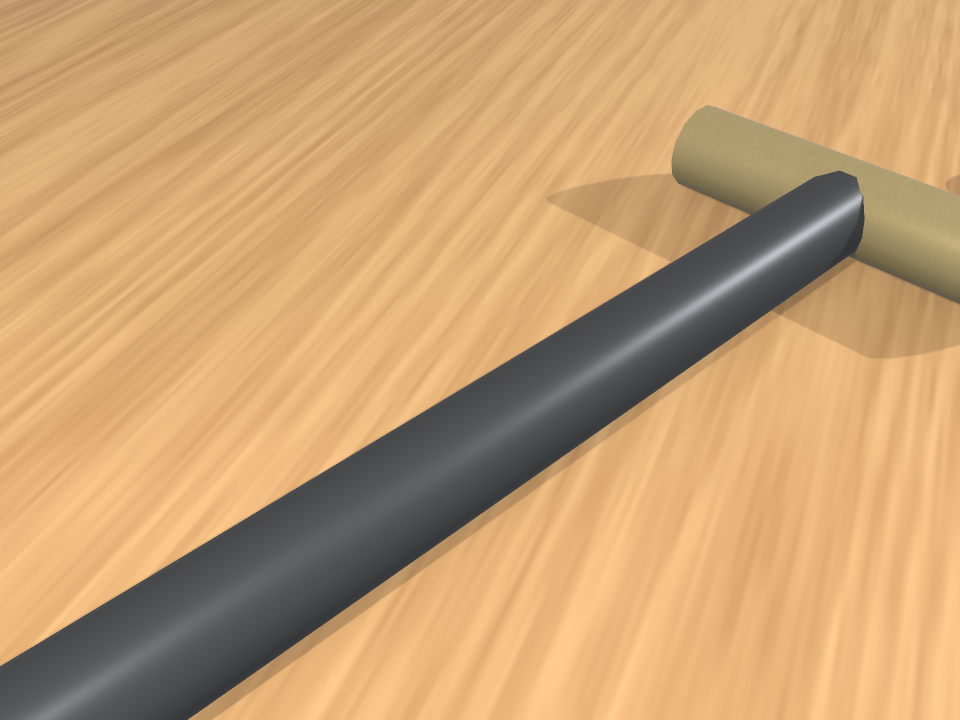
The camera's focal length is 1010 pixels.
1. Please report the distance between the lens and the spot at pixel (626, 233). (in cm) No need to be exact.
~31 cm.
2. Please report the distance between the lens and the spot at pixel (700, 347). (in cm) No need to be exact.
~24 cm.
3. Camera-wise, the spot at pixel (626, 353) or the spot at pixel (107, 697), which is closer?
The spot at pixel (107, 697).
